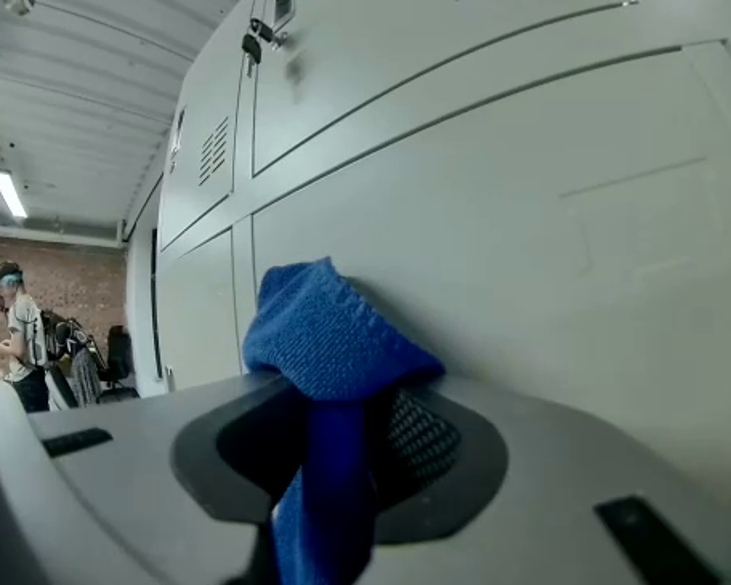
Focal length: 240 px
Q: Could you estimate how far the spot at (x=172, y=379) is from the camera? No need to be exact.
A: 288 mm.
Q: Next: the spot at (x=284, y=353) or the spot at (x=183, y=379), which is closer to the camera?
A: The spot at (x=284, y=353).
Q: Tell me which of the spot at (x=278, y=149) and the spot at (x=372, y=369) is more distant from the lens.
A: The spot at (x=278, y=149).
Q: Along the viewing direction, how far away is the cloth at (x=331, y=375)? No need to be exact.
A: 87 mm.
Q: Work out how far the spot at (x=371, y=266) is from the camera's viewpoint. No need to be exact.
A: 112 mm.
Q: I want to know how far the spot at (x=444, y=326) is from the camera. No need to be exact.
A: 96 mm.
